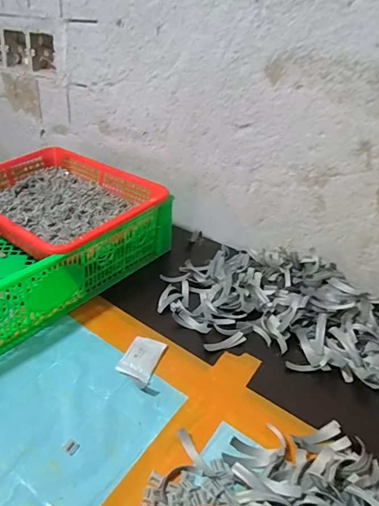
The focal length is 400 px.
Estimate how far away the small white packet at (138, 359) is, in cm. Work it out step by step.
Edges: (162, 342), (139, 388)
True size ≈ 6.1 cm
Size in the image = √((162 − 139)² + (388 − 342)²) = 51 px
Depth = focal length × true size / size in the image = 400 × 6.1 / 51 = 47.8 cm
